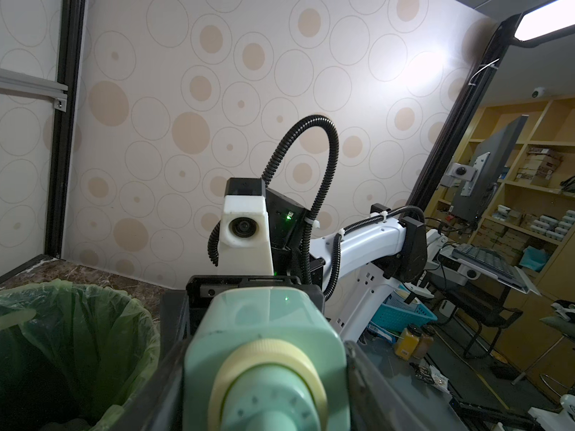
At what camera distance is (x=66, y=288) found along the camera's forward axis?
27.7 cm

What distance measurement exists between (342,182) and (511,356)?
3.29 metres

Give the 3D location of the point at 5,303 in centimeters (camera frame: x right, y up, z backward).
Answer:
(-30.4, -8.9, -23.3)

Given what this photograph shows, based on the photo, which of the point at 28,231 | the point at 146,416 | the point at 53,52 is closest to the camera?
the point at 146,416

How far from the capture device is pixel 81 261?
0.72 metres

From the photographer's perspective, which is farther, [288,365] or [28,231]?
[28,231]

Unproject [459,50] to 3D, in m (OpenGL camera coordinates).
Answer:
(0.449, 0.408, -0.679)

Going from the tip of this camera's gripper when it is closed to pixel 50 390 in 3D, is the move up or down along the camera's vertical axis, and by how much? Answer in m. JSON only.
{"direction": "down", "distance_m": 0.167}

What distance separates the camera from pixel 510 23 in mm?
633

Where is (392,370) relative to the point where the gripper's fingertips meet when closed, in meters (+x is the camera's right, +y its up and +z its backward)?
(0.325, -0.393, -0.673)

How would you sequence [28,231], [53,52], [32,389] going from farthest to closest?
[28,231] → [53,52] → [32,389]

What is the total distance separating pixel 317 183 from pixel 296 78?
27.6 centimetres

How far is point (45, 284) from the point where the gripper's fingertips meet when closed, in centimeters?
33.7

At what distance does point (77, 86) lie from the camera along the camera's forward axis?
1.900ft

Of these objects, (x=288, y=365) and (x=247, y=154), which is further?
(x=247, y=154)

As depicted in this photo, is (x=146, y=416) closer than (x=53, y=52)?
Yes

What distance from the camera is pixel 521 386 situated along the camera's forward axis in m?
2.53

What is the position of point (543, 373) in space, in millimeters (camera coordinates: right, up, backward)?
(2387, -1389, -2487)

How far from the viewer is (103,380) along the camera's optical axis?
1.005ft

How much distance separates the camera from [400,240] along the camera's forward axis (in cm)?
43.1

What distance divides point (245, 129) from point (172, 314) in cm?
58.2

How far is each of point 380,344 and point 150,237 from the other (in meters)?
0.84

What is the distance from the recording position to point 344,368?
0.276ft

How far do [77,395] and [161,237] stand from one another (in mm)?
464

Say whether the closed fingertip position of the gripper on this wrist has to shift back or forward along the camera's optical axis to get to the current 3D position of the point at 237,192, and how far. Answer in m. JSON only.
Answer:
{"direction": "forward", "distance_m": 0.082}

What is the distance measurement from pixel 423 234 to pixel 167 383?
0.45 m

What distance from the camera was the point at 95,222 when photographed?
2.265ft
